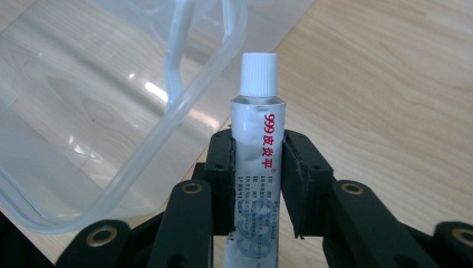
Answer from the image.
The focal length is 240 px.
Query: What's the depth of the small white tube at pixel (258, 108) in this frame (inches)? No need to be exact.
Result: 3 in
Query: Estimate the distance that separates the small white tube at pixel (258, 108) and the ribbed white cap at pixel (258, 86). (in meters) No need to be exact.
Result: 0.01 m
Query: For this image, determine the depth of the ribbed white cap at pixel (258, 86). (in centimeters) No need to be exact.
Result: 9 cm
